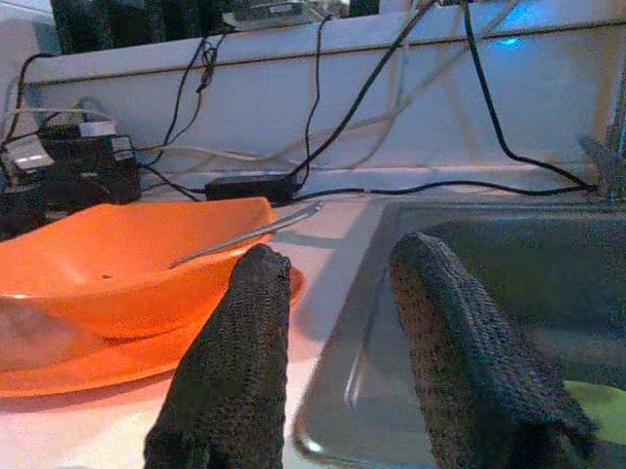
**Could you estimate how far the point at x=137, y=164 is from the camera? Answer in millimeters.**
Roughly 641 millimeters.

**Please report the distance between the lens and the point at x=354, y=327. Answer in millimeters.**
It's 259 millimeters away.

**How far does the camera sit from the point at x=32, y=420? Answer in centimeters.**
Somewhere near 20.1 centimeters.

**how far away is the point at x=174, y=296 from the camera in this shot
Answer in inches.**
The point at x=174, y=296 sits about 8.7 inches away.

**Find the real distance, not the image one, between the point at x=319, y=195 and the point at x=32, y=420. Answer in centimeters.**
Around 43.2 centimeters, point to point.

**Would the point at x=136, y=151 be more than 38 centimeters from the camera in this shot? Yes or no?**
Yes

